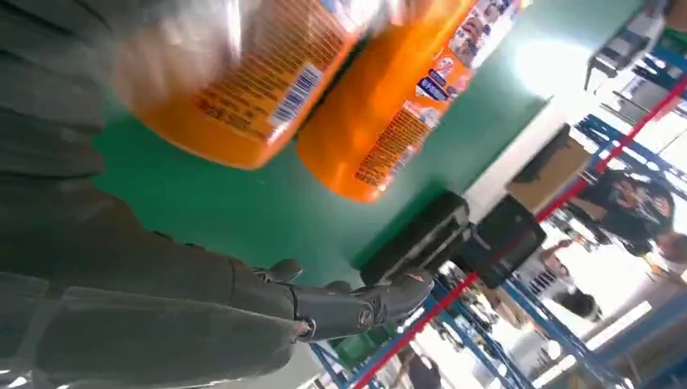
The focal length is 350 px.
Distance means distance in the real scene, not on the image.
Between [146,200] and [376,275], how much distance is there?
501mm

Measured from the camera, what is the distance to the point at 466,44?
0.225 meters

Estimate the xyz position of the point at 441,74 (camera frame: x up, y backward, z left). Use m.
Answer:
(0.080, -0.228, -0.064)

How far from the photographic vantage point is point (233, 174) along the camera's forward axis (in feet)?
0.941

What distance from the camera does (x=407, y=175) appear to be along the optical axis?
51.5 cm

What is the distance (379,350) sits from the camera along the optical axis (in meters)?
2.475

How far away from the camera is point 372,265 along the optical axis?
69.2cm

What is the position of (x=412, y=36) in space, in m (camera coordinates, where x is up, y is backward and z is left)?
(0.095, -0.207, -0.041)

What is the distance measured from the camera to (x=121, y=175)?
22.4 centimetres

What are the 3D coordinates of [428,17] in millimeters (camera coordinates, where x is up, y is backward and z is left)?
(104, -202, -49)

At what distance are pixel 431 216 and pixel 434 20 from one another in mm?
502

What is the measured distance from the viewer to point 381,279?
2.257 feet

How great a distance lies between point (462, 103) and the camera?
0.464m

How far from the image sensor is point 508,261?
161.4 centimetres
